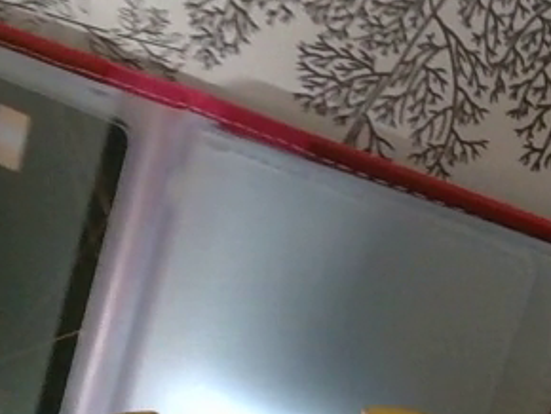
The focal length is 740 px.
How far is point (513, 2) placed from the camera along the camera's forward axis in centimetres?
10.4

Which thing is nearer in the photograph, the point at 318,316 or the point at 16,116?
the point at 318,316

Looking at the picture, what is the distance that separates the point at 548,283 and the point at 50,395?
9.9cm

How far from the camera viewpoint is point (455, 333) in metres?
0.112

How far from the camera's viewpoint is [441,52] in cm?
10.9

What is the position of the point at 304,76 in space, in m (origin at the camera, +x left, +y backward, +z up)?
(-0.005, -0.119, 0.021)

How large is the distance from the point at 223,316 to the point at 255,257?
0.013 metres

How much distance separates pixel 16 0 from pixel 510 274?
106 mm

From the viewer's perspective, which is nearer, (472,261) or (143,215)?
(472,261)

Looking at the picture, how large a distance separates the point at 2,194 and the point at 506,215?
99 millimetres

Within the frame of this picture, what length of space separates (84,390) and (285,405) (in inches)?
1.73

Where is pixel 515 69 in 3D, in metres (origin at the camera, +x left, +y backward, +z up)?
(-0.034, -0.105, 0.020)

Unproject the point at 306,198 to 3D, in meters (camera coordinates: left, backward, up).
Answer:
(-0.005, -0.121, 0.002)

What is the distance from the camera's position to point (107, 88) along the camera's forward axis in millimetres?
137

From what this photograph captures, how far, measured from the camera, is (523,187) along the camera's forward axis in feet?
0.350

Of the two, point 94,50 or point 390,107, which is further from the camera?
point 94,50

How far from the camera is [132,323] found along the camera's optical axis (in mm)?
139

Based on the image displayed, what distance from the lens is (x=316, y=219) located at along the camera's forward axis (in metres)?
0.121

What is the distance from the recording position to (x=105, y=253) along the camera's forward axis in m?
0.141

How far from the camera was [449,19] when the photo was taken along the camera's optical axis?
0.108m

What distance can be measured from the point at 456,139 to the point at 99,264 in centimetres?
7.1
